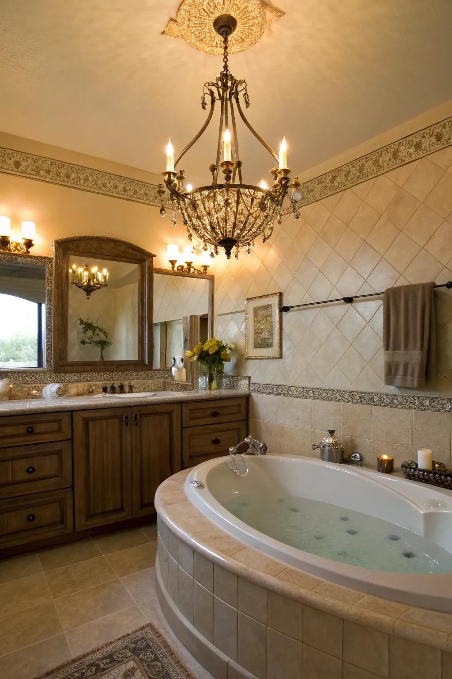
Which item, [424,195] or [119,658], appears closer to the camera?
[119,658]

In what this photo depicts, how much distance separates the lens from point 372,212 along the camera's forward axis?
8.34ft

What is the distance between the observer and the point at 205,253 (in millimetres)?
3680

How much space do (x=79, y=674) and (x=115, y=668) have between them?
0.13 meters

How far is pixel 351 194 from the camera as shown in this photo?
2.69 m

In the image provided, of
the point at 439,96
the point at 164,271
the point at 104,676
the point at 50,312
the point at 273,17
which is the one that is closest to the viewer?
the point at 104,676

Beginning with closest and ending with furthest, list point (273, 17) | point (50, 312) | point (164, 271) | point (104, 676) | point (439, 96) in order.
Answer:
1. point (104, 676)
2. point (273, 17)
3. point (439, 96)
4. point (50, 312)
5. point (164, 271)

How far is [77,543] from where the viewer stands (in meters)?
2.51

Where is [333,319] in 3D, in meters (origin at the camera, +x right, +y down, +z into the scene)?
(0.75, -0.14, 2.73)

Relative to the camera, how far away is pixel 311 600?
1.12 m

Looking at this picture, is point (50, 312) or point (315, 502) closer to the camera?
point (315, 502)

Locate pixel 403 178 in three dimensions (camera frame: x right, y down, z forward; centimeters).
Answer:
(108, -98, 239)

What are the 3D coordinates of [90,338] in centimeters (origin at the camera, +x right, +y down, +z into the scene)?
(-106, -1, 307)

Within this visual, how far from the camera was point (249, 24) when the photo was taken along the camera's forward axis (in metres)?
1.72

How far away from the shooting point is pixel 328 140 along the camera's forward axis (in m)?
2.65

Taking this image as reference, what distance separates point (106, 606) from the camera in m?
1.85

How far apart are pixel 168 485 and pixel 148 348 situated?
1499 mm

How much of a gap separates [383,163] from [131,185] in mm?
1953

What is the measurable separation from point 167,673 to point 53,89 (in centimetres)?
281

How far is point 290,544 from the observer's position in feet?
6.42

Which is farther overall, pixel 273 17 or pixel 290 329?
pixel 290 329

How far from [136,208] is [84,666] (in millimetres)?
2980

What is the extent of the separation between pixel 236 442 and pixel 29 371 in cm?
169
